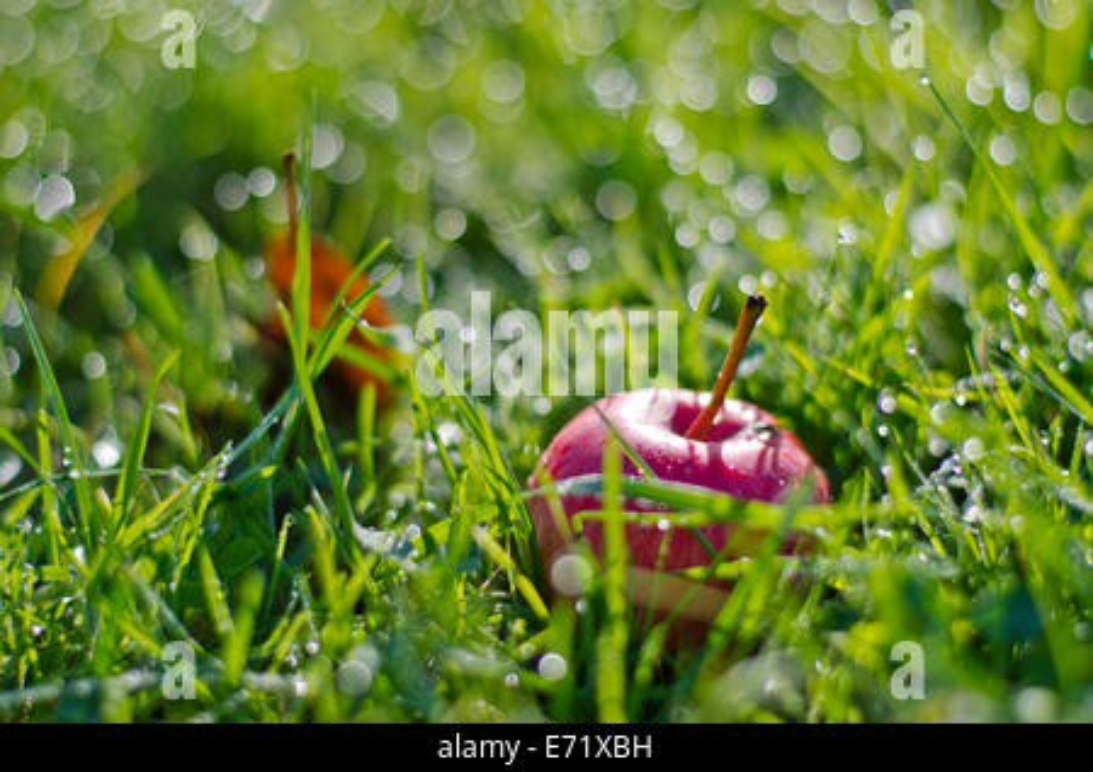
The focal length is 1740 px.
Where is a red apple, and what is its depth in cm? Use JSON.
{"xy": [683, 460], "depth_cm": 37.2}
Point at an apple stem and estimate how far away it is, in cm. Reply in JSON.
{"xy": [729, 367], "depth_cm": 38.0}
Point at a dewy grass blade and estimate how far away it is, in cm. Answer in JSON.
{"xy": [613, 598], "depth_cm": 34.3}
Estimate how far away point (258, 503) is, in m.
0.40
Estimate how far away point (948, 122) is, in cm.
53.3
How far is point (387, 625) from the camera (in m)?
0.37
